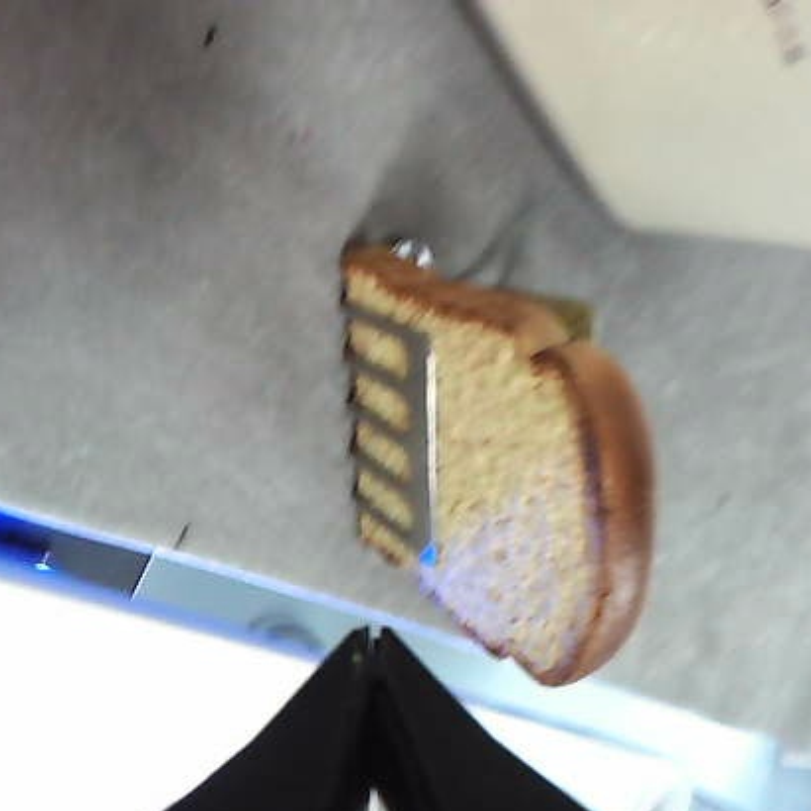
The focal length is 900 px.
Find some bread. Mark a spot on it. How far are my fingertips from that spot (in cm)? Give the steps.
Where the fingertips would meet: at (378, 691), depth ≈ 12.3 cm
Bread: at (542, 444), depth ≈ 23.1 cm
Ahead = object depth - fingertip depth = 23.1 - 12.3 = 10.8 cm
Right of the fingertips ≈ 4.3 cm
Down from the fingertips ≈ -3.8 cm
Total distance = √(ahead² + right² + down²) = √(10.8² + 4.3² + (-3.8)²) = 12.2 cm
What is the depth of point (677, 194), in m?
0.33
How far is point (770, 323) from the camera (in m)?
0.50
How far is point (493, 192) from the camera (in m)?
0.35
